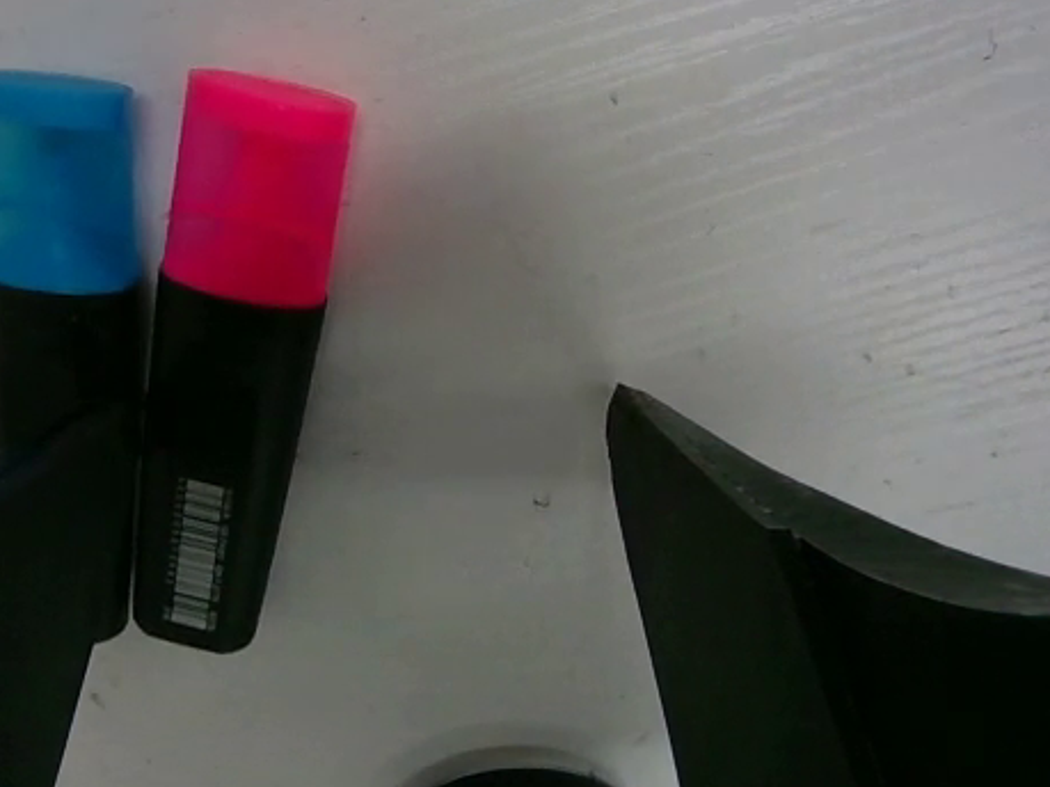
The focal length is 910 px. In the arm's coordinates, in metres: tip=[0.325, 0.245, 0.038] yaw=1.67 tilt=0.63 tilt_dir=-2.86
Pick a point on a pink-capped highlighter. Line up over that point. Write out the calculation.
Pink-capped highlighter: pixel (264, 142)
Spot straight below the gripper: (380, 392)
Error right in the picture ≈ -0.014 m
Error up in the picture ≈ 0.045 m
Picture right, in the arm's axes = (cos(yaw), sin(yaw)) = (cos(1.67), sin(1.67)) = (-0.099, 0.995)
Picture up, in the arm's axes = (-sin(yaw), cos(yaw)) = (-0.995, -0.099)
Move = error right * picture right + error up * picture up = -0.014 * (-0.099, 0.995) + 0.045 * (-0.995, -0.099) = (-0.043, -0.018) m
New position = tip + move = (0.325, 0.245) + (-0.043, -0.018) = (0.282, 0.227) m
Distance to move = sqrt((-0.043)^2 + (-0.018)^2) = 0.047 m
Lined up before moving (within 0.02 m)? 0.047 >= 0.02, so no
